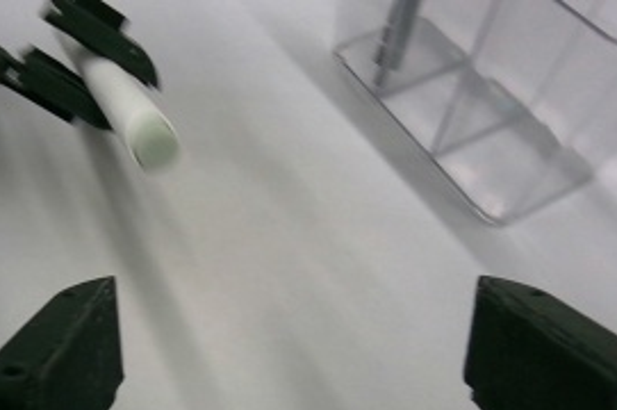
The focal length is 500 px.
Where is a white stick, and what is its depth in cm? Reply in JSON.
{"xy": [144, 130], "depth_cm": 11.8}
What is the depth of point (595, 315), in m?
0.184
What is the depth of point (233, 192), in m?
0.215
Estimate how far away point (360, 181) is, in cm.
21.6
